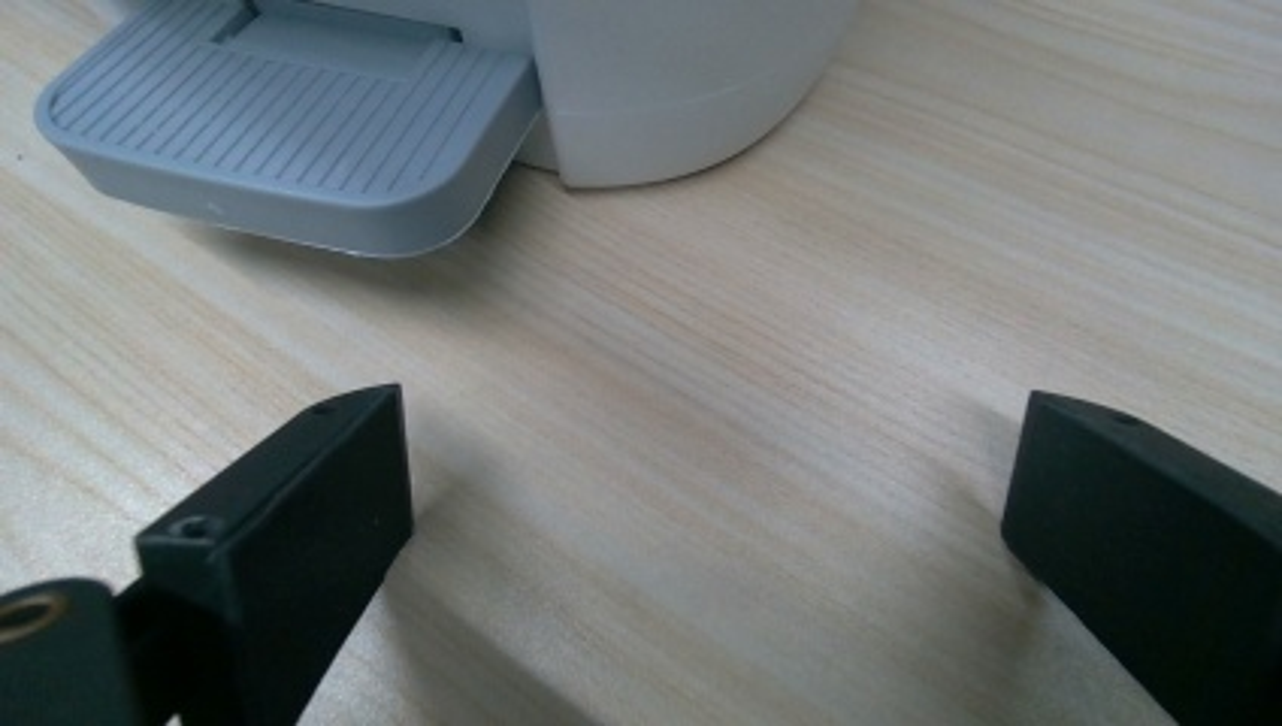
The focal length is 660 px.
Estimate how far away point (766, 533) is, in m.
0.10
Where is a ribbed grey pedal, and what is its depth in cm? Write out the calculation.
Location: (300, 122)
Opposite edges: (66, 73), (510, 162)
Apparent size = √((510 - 66)² + (162 - 73)²) = 453 px
Real size ≈ 6.8 cm
Distance from the camera = focal length × real size / apparent size = 660 × 6.8 / 453 = 9.9 cm
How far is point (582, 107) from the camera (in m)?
0.10
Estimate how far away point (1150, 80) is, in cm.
14.1
